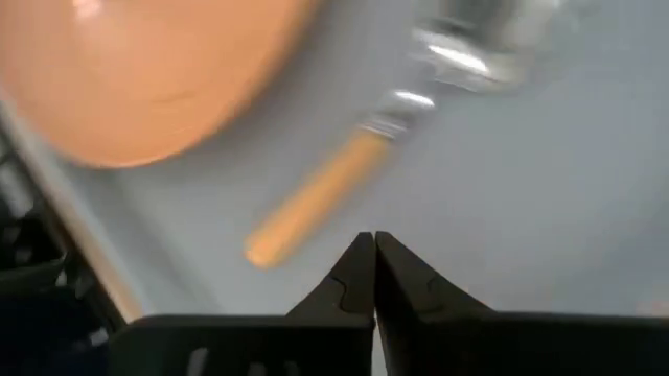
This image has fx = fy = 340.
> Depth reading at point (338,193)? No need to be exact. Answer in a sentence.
Its depth is about 173 millimetres.
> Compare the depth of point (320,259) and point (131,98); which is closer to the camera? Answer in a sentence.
It's point (320,259).
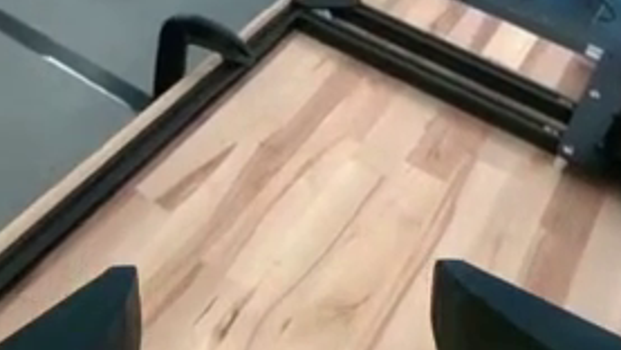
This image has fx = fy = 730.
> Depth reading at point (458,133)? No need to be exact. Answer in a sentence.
Its depth is about 760 millimetres.
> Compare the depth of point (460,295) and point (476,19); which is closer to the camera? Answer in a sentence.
It's point (460,295).
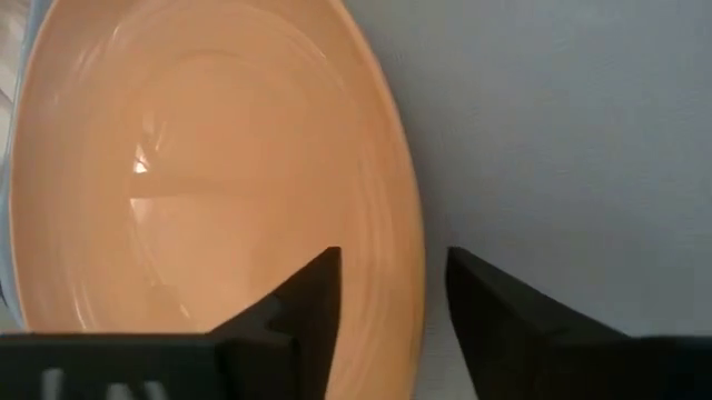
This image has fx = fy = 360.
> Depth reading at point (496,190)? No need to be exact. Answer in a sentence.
Its depth is about 112 millimetres.
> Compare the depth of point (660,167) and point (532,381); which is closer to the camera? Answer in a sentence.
It's point (532,381).
